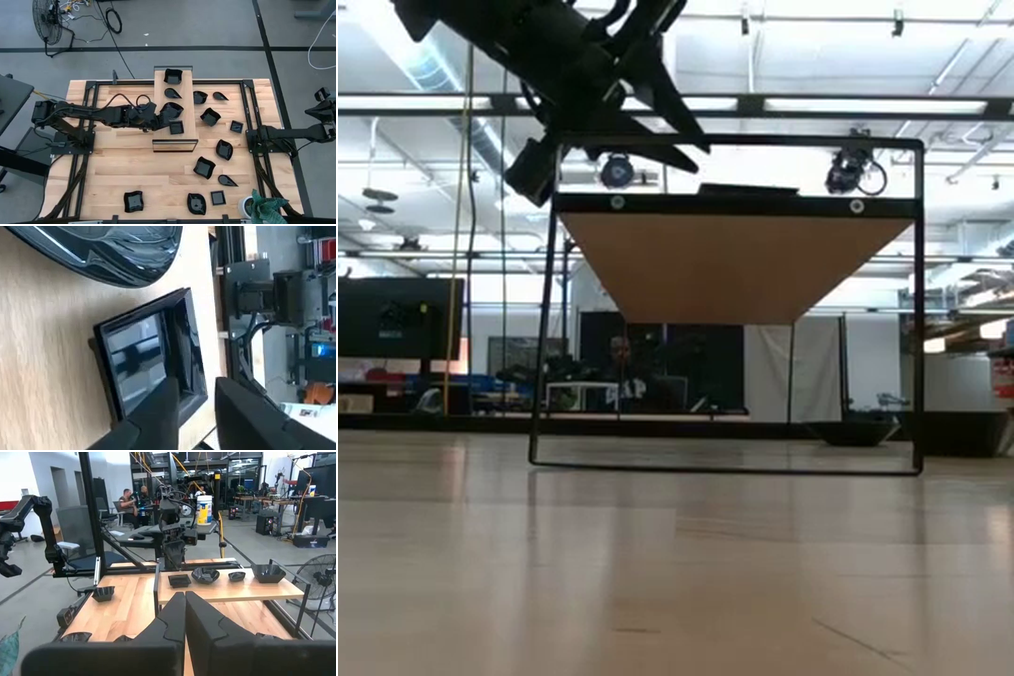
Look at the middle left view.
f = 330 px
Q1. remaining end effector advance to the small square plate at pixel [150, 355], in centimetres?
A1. About 4.4 cm along the axis.

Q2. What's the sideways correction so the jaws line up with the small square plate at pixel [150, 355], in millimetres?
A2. About 19 mm left, I think.

